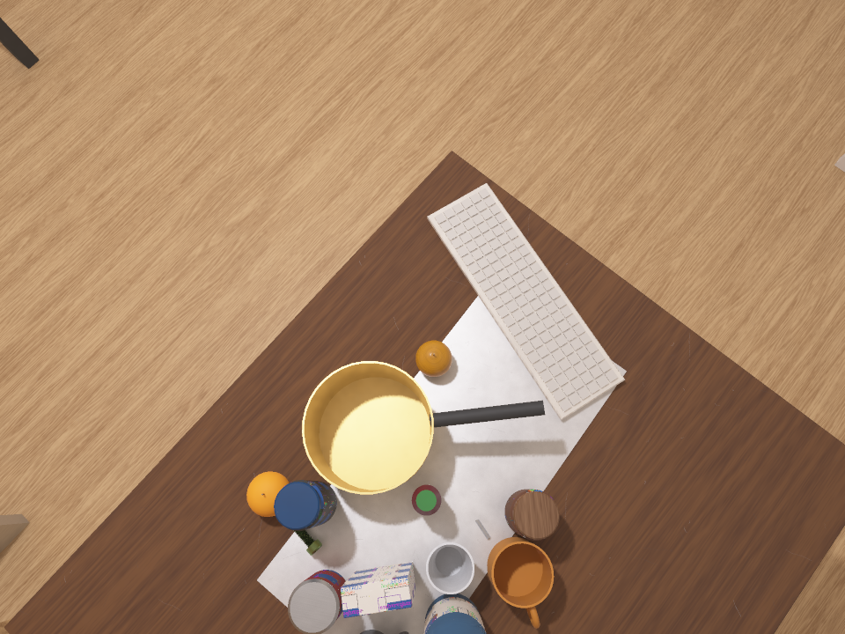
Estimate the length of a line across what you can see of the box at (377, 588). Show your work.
True size ≈ 9.9 cm
Endpoints: (341, 595), (414, 583)
Size in the image = √((414 − 341)² + (595 − 583)²) = 74 px
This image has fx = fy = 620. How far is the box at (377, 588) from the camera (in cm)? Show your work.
Depth = focal length × true size ÷ size in the image = 620 × 9.9 ÷ 74 = 82.9 cm
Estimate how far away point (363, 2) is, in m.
2.36
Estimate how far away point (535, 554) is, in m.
0.99
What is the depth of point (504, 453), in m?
1.03
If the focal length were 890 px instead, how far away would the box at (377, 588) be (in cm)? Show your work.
Depth = focal length × true size ÷ size in the image = 890 × 9.9 ÷ 74 = 119.1 cm
